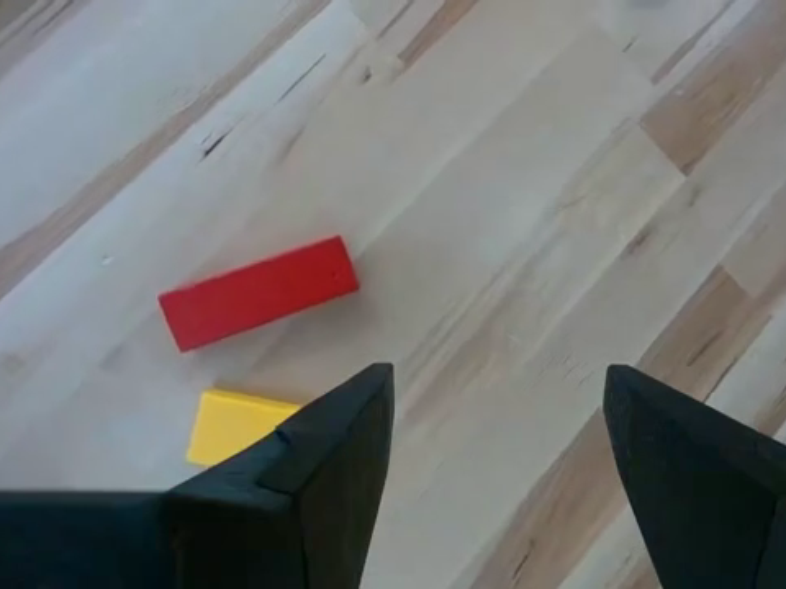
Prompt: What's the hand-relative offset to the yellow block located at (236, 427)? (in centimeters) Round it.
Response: Left 10 cm, then down 7 cm, then forward 9 cm.

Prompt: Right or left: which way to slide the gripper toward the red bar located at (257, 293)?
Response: Left.

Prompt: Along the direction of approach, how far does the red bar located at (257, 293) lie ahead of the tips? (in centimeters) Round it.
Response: Roughly 11 cm.

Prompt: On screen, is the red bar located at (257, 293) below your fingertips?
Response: No.

